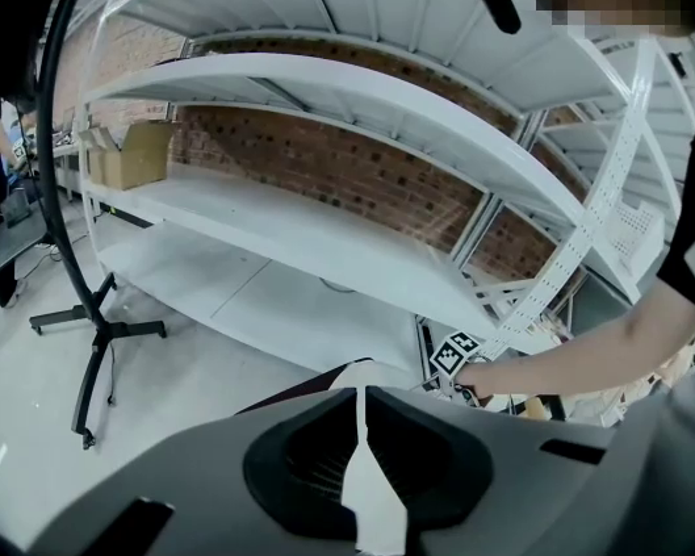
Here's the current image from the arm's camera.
depth of the surface at (394, 210):
104 centimeters
the surface at (448, 220) distance from lens:
100 centimeters
the surface at (510, 327) distance from lens:
49 centimeters
Euclidean distance the surface at (421, 178) to the surface at (510, 327):
81 centimeters
the surface at (448, 220) / the surface at (510, 299) distance:
53 centimeters
the surface at (421, 178) camera distance:
93 centimeters
